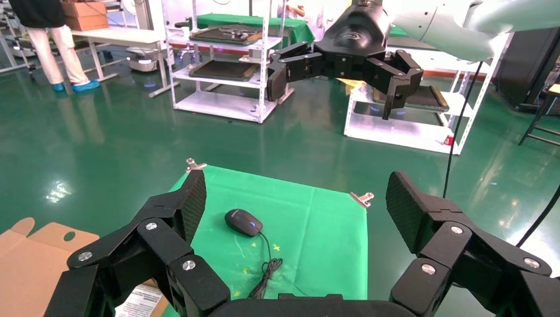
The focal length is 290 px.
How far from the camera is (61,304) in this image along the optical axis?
0.242 feet

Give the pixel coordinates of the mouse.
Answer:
(244, 222)

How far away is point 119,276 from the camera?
0.096 meters
